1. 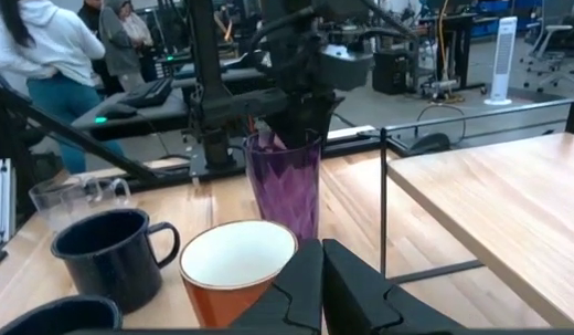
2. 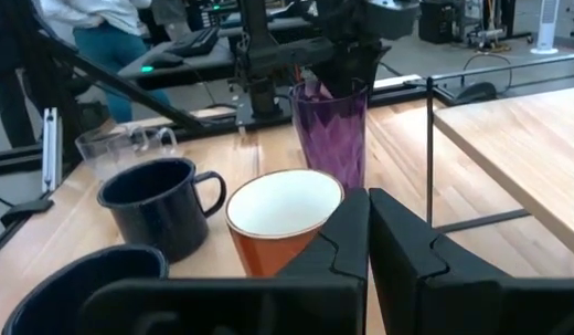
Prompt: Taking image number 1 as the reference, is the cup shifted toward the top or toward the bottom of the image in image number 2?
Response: Toward the top

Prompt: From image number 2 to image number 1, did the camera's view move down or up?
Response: Up

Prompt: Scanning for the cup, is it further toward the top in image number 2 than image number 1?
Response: Yes

